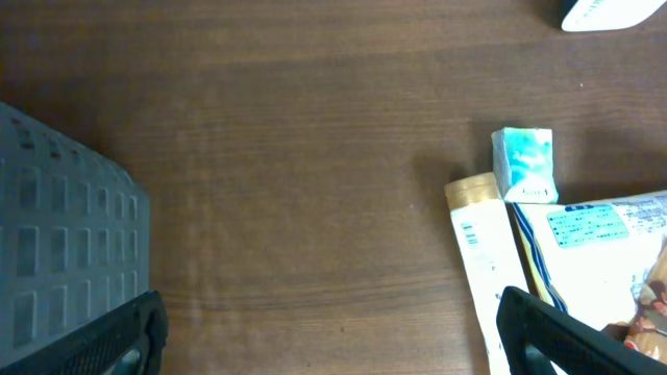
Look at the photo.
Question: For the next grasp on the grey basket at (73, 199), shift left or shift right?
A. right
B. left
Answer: B

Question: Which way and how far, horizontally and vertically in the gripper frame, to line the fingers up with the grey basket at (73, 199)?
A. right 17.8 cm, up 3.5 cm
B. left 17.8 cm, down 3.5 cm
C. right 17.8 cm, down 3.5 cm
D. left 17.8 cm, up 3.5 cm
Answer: B

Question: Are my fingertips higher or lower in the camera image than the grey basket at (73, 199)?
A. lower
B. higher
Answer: A

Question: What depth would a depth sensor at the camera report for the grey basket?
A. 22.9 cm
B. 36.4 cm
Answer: A

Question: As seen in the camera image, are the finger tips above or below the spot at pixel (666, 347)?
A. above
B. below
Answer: A

